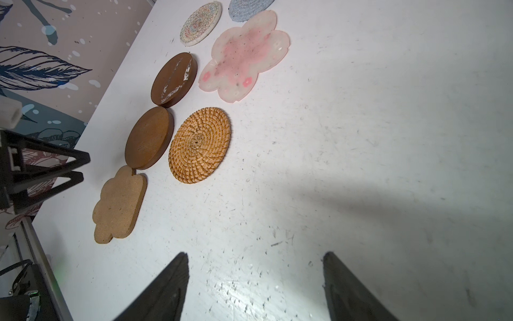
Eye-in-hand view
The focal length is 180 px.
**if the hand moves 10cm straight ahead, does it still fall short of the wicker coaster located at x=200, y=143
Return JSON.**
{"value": true}

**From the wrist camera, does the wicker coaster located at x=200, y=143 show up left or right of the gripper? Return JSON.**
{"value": "left"}

